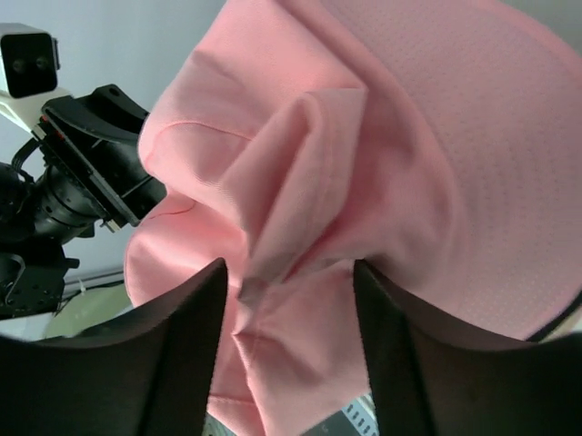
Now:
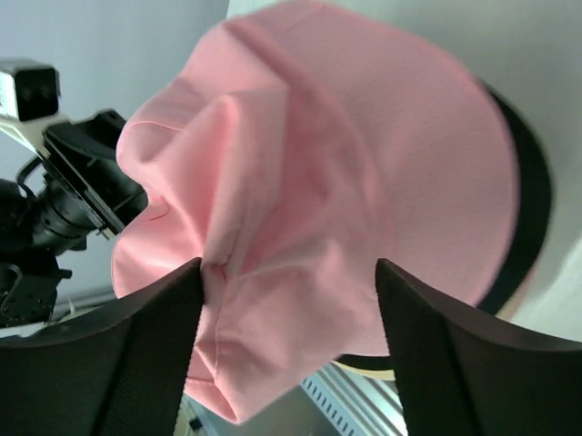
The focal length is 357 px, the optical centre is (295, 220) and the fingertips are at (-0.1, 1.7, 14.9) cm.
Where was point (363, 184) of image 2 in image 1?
[435, 183]
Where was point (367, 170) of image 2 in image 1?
[442, 169]
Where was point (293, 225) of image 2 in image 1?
[349, 232]
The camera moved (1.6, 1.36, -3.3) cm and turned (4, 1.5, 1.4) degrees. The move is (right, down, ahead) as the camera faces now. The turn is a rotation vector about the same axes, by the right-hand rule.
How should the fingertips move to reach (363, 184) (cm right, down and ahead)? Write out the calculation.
Match in image 1: (435, 183)
Lens distortion: small
Corrected for the turn = (435, 183) rotated by (-4, -1.5, -1.4) degrees = (423, 205)
Disparity in x = 423 - 363 = 60 px
Pixels from centre = 423 - 295 = 128 px
Depth = (focal length * move right - pixels from centre * move ahead) / disparity = (357 * 1.6 - 128 * (-3.3)) / 60 = (571.2 - (-422.4)) / 60 = 993.6 / 60 = 16.6 cm
Right of the camera = (x - centre x) * depth / focal length = (363 - 295) * 16.6 / 357 = 3.2 cm
Down from the camera = (y - centre y) * depth / focal length = (184 - 220) * 16.6 / 357 = -1.7 cm
Offset = (right, down, depth) - fingertips = (3.2, -1.7, 16.6) - (-0.1, 1.7, 14.9) = (3.3, -3.4, 1.7) cm
Is that point where the fingertips would close? no
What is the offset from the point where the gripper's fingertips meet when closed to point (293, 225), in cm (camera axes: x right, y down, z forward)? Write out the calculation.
Match in image 1: (349, 232)
Lens distortion: small
Corrected for the turn = (349, 232) rotated by (-4, -1.5, -1.4) degrees = (340, 256)
Disparity in x = 340 - 293 = 47 px
Pixels from centre = 340 - 295 = 45 px
Depth = (focal length * move right - pixels from centre * move ahead) / disparity = (357 * 1.6 - 45 * (-3.3)) / 47 = (571.2 - (-148.5)) / 47 = 719.7 / 47 = 15.3 cm
Right of the camera = (x - centre x) * depth / focal length = (293 - 295) * 15.3 / 357 = -0.1 cm
Down from the camera = (y - centre y) * depth / focal length = (225 - 220) * 15.3 / 357 = 0.2 cm
Offset = (right, down, depth) - fingertips = (-0.1, 0.2, 15.3) - (-0.1, 1.7, 14.9) = (0.0, -1.5, 0.4) cm
Is that point where the fingertips would close? maybe
